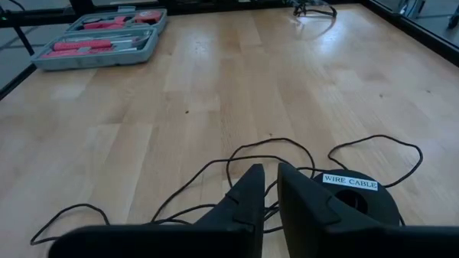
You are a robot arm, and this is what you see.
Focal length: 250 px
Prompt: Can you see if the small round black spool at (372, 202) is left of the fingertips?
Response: No.

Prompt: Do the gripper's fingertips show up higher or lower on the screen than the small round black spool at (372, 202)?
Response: Higher.

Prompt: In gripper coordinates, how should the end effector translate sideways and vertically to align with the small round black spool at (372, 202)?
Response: 7.7 centimeters right, 5.1 centimeters down.

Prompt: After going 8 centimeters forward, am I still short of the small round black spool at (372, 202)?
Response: No.

